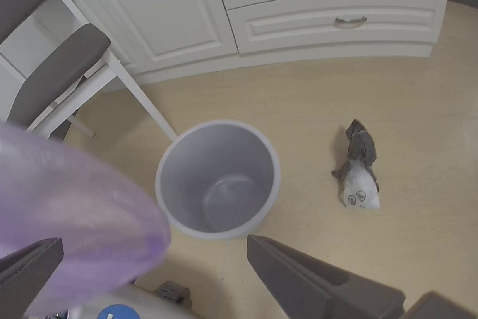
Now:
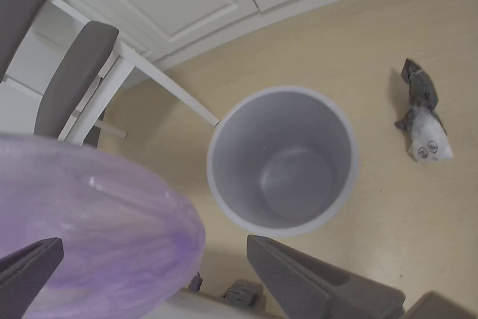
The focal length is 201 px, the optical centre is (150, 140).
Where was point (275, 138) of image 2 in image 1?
[222, 164]
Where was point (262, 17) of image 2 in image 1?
[239, 59]
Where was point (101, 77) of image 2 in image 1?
[85, 77]
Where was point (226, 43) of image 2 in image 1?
[203, 74]
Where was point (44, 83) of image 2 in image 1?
[30, 68]
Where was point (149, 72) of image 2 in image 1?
[127, 84]
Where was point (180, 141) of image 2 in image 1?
[142, 151]
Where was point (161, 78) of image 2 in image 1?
[137, 91]
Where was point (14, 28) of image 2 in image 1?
[18, 10]
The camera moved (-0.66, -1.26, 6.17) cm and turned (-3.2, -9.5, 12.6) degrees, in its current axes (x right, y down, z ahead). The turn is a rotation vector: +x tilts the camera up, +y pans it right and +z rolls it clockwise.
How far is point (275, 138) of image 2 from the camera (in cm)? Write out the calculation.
In image 1: (222, 164)
Lens distortion: too large to triangulate
Depth ≈ 40.6 cm
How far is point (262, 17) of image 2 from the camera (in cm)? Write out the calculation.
In image 1: (239, 59)
Lens distortion: too large to triangulate
Depth ≈ 57.4 cm
